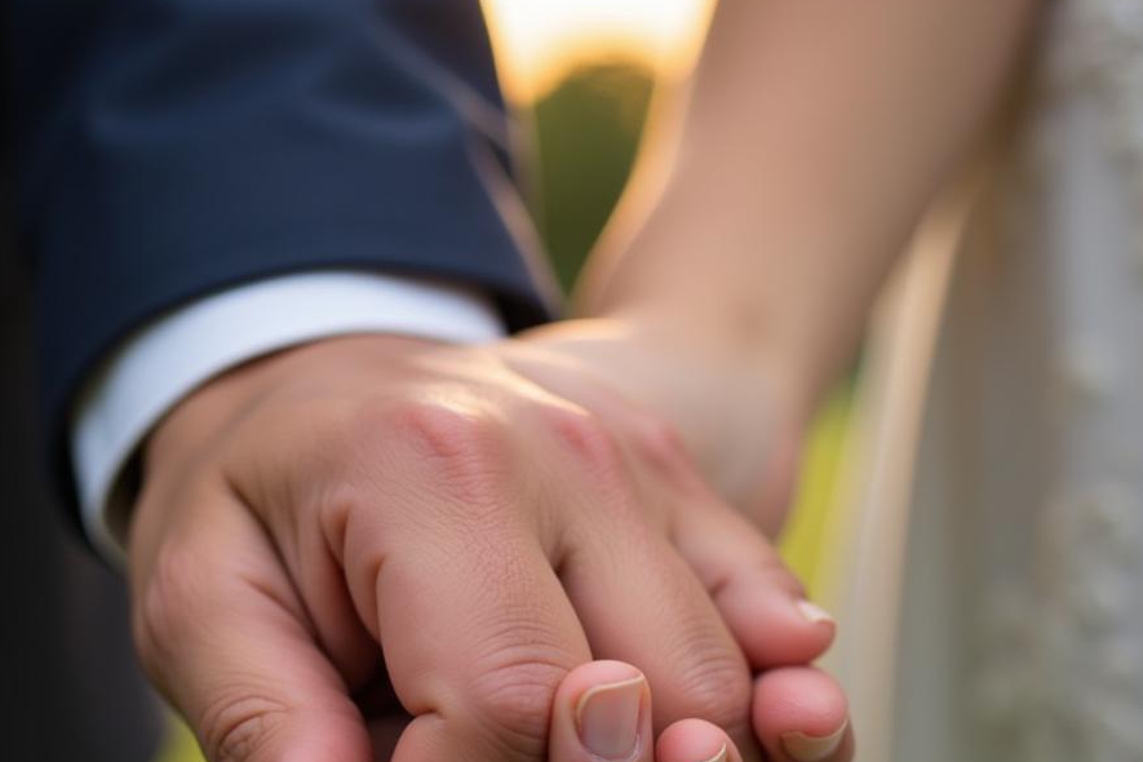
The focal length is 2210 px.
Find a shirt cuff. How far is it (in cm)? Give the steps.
Position in the image: (229, 346)
Endpoints: (70, 444), (455, 283)
Apparent span = √((455 - 70)² + (444 - 283)²) = 417 px
Actual span ≈ 7.0 cm
Depth = focal length × actual span / apparent span = 2210 × 7.0 / 417 = 37.1 cm
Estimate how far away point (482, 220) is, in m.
0.386
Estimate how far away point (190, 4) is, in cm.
38.6
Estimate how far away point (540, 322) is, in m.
0.410
